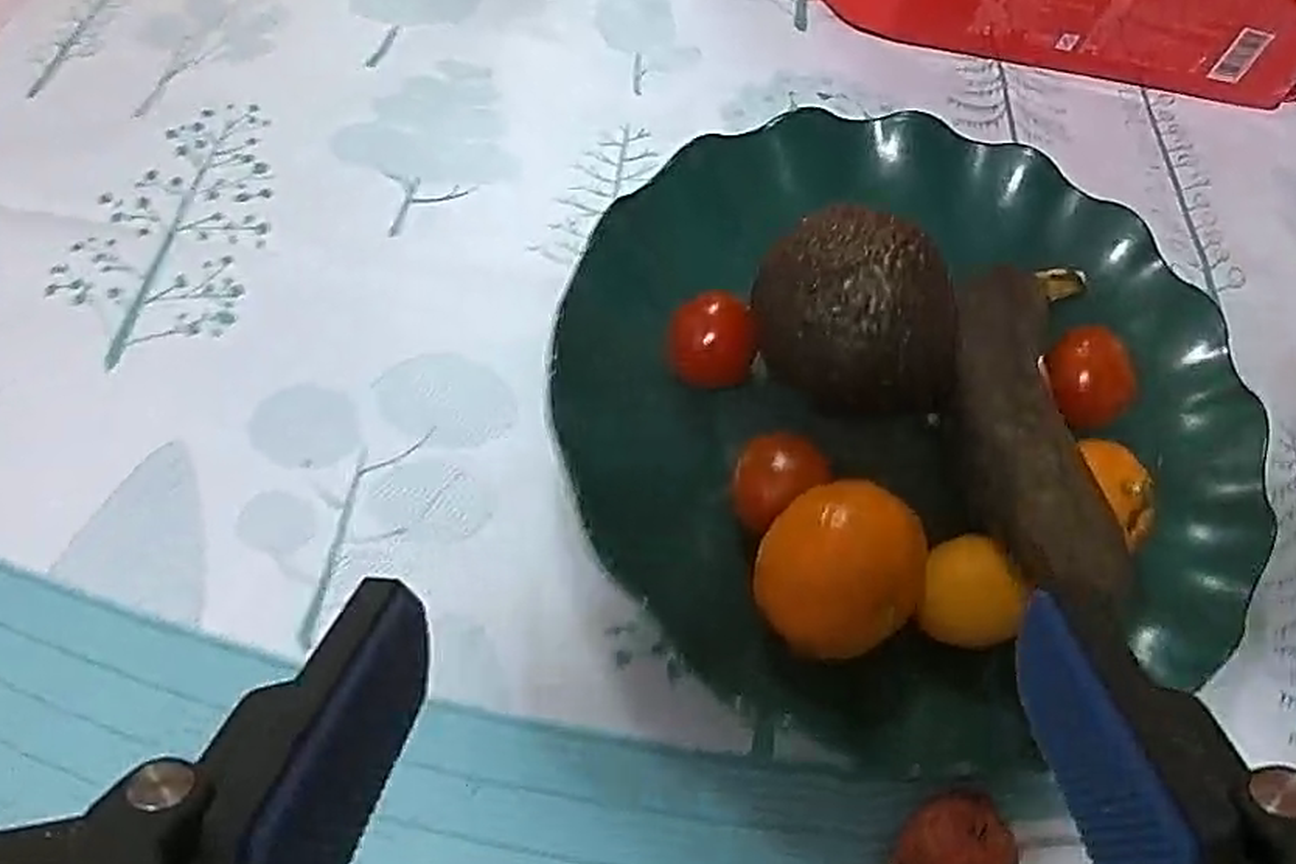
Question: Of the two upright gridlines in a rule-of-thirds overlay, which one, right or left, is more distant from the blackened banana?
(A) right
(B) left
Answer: B

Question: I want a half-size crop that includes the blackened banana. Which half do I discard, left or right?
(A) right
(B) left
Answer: B

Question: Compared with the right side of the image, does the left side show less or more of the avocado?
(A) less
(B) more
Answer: A

